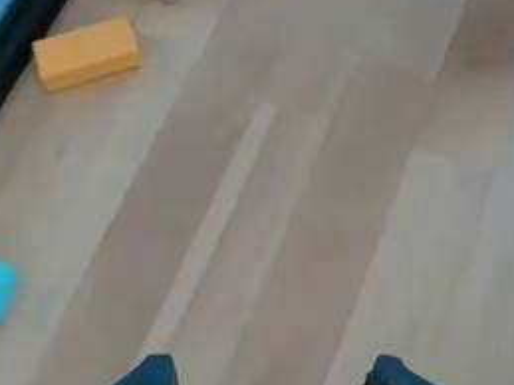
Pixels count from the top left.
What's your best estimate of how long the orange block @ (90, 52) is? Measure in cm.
It's 6.2 centimeters long.
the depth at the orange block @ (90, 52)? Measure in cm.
About 39.4 centimeters.
